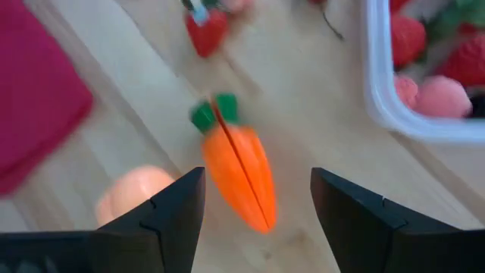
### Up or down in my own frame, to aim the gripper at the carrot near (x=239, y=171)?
You'd move down.

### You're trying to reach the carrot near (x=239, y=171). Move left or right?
Looks like left.

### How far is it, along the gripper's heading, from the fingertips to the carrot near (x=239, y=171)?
Approx. 4.9 cm.

